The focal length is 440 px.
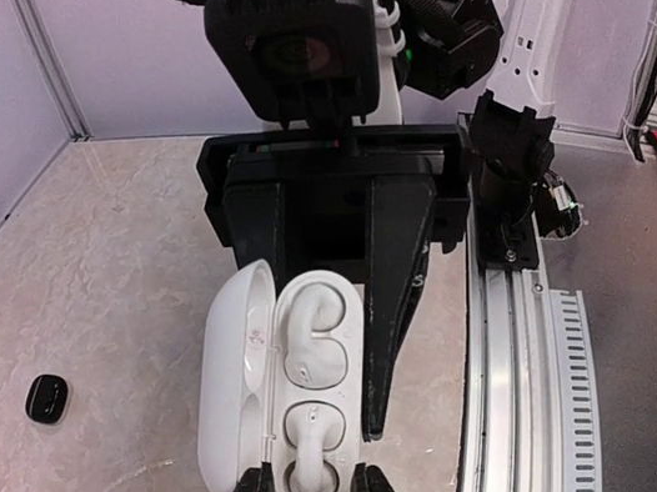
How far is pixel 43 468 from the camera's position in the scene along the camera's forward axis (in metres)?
0.328

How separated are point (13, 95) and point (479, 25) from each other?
2.538 feet

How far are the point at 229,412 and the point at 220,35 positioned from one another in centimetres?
8.2

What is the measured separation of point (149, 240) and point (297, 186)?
442 millimetres

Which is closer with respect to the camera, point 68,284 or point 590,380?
point 590,380

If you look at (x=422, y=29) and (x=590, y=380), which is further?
(x=590, y=380)

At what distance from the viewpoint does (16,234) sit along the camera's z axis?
57.1 centimetres

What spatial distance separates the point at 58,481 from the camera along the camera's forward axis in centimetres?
32.1

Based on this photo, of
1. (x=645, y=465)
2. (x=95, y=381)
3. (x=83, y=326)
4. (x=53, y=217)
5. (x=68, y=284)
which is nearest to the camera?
(x=645, y=465)

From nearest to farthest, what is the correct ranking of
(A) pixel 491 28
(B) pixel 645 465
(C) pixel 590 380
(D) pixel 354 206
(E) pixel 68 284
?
1. (D) pixel 354 206
2. (A) pixel 491 28
3. (B) pixel 645 465
4. (C) pixel 590 380
5. (E) pixel 68 284

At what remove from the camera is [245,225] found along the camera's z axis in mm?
136

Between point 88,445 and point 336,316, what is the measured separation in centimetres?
37.2

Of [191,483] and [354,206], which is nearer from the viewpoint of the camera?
[354,206]

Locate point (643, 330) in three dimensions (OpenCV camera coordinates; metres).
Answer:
(0.335, 0.084, 0.379)

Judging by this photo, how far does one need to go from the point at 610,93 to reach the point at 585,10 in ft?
0.470

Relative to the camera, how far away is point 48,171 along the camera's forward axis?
26.73 inches

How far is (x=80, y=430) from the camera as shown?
358 millimetres

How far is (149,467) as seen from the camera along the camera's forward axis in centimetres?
33.3

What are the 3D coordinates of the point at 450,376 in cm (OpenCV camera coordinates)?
(11.1, 11.6, 37.6)

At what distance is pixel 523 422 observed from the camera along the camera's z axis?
0.337 meters

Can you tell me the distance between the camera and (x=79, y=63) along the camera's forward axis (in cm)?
69.1

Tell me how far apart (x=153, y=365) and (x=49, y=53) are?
65.3cm

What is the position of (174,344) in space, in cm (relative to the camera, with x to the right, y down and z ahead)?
(-15.6, 9.9, 42.2)
